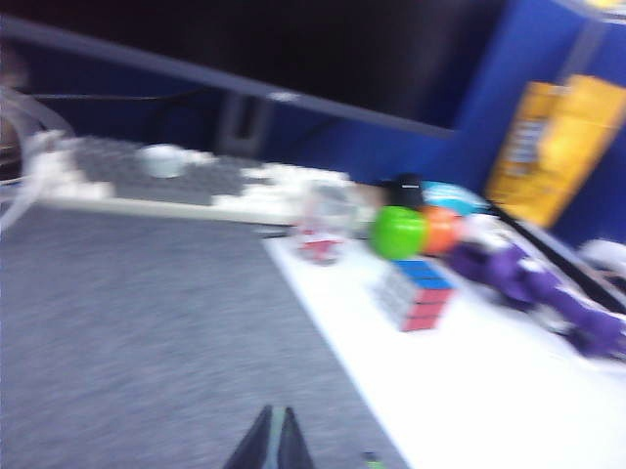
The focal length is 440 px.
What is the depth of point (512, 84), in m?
0.87
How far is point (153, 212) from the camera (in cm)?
50.2
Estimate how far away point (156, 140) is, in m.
0.64
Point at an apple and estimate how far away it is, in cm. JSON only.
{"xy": [398, 229], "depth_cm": 60.7}
